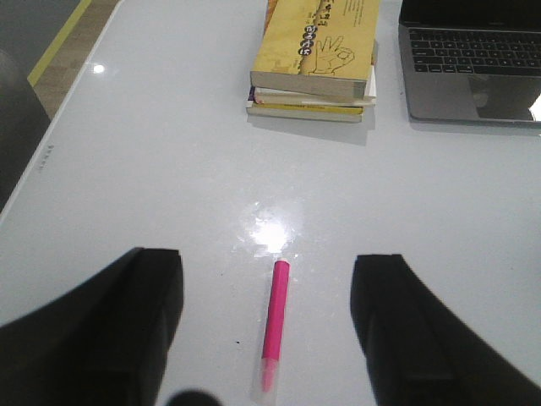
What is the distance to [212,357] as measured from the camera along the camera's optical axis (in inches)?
14.85

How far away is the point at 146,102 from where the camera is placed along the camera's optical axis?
1.902 feet

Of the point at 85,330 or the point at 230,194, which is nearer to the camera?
the point at 85,330

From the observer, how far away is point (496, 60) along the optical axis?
0.598 meters

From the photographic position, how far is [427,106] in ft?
1.803

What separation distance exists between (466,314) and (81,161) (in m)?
0.462

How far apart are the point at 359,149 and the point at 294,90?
0.111m

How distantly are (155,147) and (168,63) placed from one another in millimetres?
169

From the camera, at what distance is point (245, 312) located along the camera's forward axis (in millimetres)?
401

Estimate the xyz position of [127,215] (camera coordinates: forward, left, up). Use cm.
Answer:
(47.0, 16.3, -3.5)

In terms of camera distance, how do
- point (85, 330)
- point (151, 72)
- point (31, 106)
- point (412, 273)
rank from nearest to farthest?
point (85, 330) → point (412, 273) → point (151, 72) → point (31, 106)

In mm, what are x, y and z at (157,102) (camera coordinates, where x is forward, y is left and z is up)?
(579, 158, 114)

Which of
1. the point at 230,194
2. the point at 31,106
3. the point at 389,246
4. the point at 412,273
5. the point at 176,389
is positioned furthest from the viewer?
the point at 31,106

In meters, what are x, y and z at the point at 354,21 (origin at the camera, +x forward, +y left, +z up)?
(0.565, -0.113, 0.220)

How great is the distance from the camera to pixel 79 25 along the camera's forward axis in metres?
2.058

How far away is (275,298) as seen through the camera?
395 millimetres

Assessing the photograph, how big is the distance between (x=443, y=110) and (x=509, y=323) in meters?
0.274

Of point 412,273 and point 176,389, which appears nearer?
point 412,273

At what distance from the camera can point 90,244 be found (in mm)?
449

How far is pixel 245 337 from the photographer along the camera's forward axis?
0.387 m

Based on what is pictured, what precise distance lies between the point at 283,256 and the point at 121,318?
356 mm

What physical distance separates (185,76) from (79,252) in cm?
29.7

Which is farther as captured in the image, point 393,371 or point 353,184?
point 353,184
